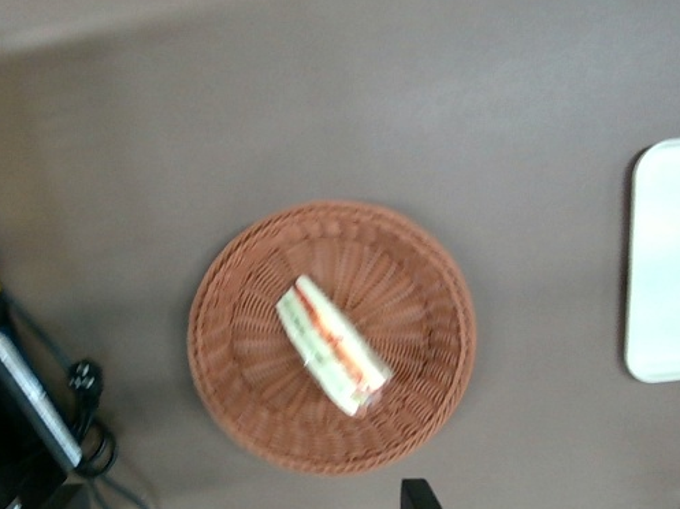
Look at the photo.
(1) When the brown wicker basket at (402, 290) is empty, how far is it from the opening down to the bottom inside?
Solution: 4.2 cm
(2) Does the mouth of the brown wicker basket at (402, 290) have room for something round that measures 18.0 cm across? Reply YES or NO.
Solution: YES
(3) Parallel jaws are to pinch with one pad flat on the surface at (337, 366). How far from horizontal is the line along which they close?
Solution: 54 degrees
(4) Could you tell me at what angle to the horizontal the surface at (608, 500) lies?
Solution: 0 degrees
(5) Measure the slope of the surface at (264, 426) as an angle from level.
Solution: 48 degrees
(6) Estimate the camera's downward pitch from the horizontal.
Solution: 81 degrees
